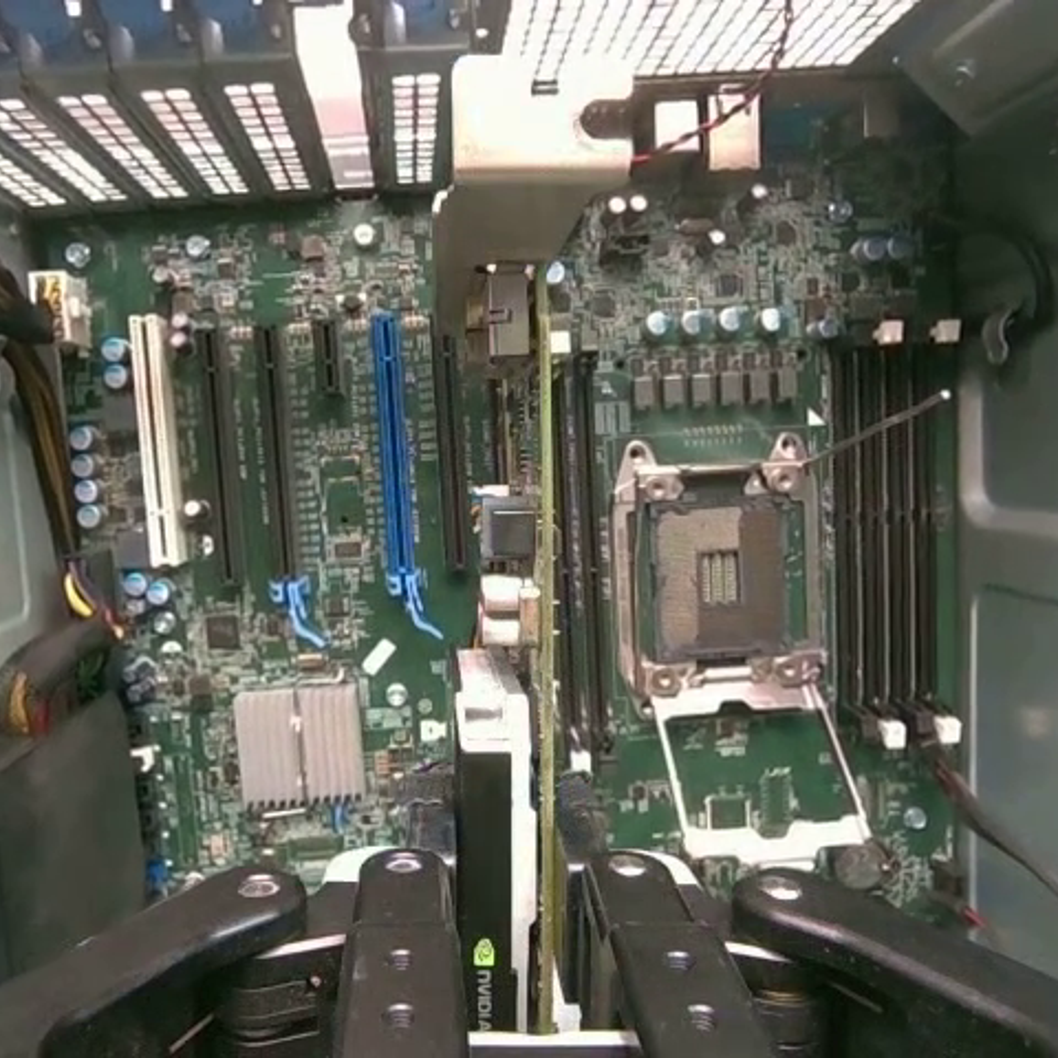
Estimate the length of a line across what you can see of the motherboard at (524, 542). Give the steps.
Real size ≈ 30.7 cm
Edge pixels: (118, 575), (951, 508)
Size in pixels = sqrt((951 - 118)^2 + (575 - 508)^2) = 836 px
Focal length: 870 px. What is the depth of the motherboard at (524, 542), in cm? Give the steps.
Depth = focal length * real size / size in pixels = 870 * 30.7 / 836 = 31.9 cm
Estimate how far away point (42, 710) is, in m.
0.251
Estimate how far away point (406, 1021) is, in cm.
7.3
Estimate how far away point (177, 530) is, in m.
0.304
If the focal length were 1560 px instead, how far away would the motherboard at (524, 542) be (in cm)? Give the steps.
Depth = focal length * real size / size in pixels = 1560 * 30.7 / 836 = 57.3 cm
